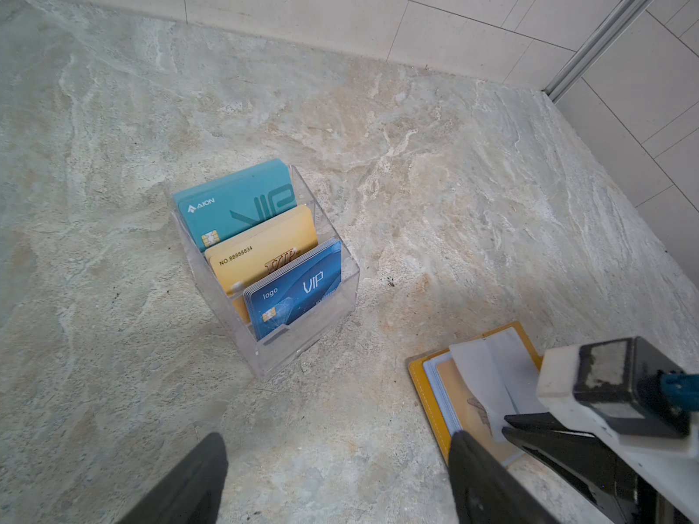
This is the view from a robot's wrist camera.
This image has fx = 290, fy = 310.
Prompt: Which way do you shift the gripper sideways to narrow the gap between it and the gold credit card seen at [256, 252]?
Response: left

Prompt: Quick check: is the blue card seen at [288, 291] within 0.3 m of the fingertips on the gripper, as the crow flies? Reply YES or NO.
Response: YES

